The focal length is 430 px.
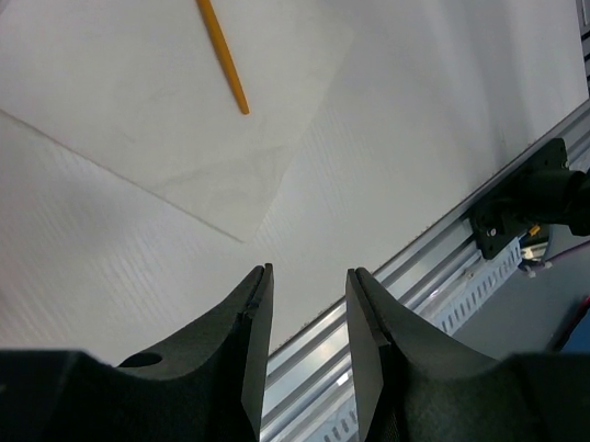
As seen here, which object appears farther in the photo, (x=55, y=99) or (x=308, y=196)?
(x=308, y=196)

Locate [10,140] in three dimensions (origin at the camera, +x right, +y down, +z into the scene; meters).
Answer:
(-0.161, -0.045, 0.250)

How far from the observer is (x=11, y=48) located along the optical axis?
0.24 metres

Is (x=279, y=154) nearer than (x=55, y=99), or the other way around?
(x=55, y=99)

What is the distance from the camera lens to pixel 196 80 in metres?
0.30

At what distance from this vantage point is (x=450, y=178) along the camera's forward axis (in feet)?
1.48

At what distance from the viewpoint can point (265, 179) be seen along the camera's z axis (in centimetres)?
33.7

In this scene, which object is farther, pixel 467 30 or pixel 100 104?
pixel 467 30

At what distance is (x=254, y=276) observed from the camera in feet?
0.42

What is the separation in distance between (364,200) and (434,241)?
11.0 cm

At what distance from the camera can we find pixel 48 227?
0.27 m

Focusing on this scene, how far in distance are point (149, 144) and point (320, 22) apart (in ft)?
0.56

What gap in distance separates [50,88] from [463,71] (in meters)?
0.38

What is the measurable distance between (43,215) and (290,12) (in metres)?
0.23

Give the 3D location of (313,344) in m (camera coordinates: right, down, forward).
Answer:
(0.016, 0.109, 0.380)

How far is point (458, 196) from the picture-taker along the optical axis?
46.2cm

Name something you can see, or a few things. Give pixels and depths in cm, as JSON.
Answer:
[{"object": "paper napkin", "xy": [174, 109], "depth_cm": 29.5}, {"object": "table", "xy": [427, 121], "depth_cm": 42.3}]

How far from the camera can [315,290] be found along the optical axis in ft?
1.23
